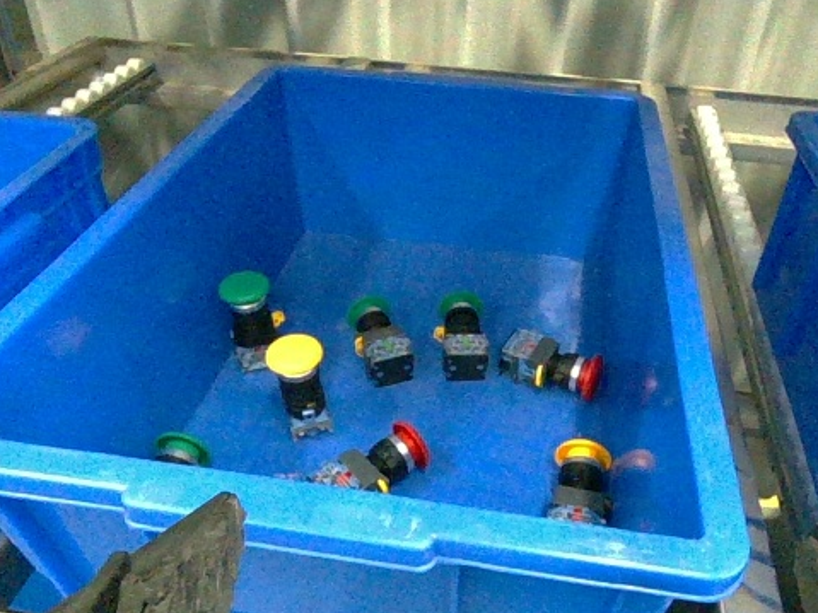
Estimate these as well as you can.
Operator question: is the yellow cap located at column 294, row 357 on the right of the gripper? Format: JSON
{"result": false}
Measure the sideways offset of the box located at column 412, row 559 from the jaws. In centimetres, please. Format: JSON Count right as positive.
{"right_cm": -2.5}
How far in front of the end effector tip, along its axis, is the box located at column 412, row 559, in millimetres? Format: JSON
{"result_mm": 100}
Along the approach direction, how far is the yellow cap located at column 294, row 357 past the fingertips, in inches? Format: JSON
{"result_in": 13.5}
